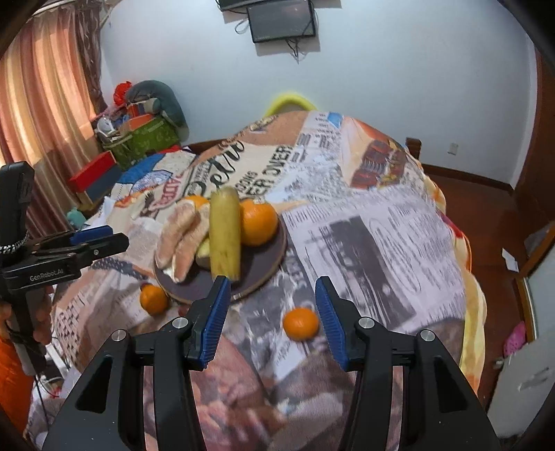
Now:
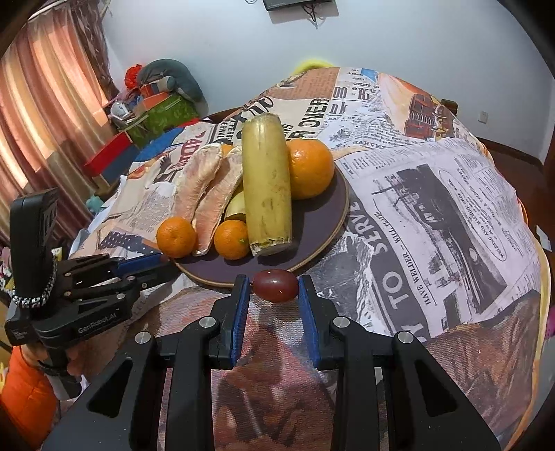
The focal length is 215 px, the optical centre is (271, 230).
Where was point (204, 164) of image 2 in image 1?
[182, 215]
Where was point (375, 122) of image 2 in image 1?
[325, 175]
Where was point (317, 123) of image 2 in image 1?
[278, 172]
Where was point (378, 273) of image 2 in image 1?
[297, 301]
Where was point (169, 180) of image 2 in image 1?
[153, 217]
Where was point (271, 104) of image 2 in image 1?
[242, 149]
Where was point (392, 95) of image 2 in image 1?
[351, 143]
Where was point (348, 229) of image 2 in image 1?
[281, 269]
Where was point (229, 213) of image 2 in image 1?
[199, 254]
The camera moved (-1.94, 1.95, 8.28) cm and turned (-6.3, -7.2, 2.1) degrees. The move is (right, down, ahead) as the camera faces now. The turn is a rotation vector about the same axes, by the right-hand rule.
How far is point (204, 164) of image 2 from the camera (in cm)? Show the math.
Match in image 1: (182, 215)
Lens distortion: too large to triangulate
Estimated depth ≈ 18.9 cm
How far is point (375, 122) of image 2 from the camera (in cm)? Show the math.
Match in image 1: (325, 175)
Lens distortion: too large to triangulate
Estimated depth ≈ 28.4 cm
